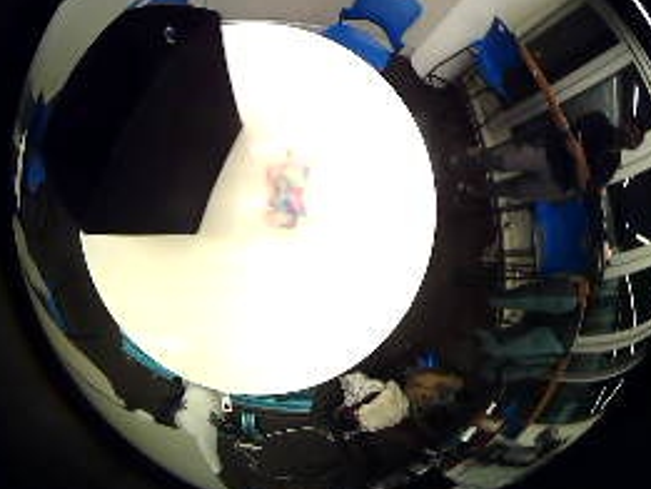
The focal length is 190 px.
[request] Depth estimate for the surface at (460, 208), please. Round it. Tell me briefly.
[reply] The camera is 1.5 m from the surface at (460, 208).
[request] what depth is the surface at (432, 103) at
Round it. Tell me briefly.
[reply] 1.4 m, roughly.
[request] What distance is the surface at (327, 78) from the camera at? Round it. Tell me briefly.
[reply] It's roughly 0.4 m from the lens.
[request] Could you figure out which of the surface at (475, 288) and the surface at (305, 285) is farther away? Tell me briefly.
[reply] It's the surface at (475, 288).
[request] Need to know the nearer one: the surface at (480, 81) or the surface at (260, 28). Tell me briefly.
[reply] The surface at (260, 28) is closer.
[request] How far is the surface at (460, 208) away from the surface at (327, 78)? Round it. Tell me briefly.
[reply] It comes to 1.7 m.
